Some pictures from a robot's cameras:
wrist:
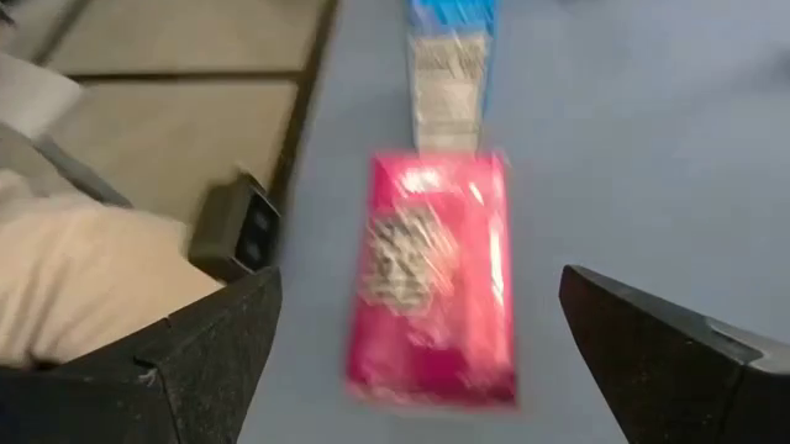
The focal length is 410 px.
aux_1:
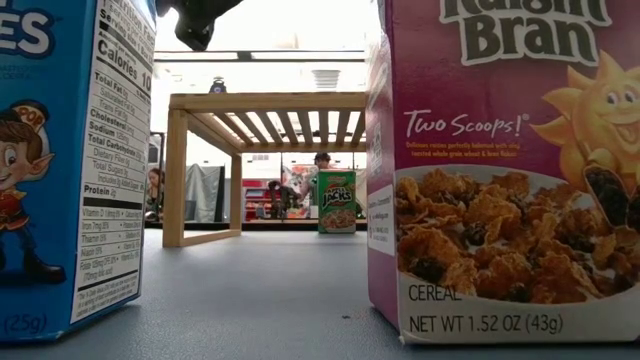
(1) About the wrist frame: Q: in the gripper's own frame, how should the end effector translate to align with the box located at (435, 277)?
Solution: 0.001m to the right, 0.005m up
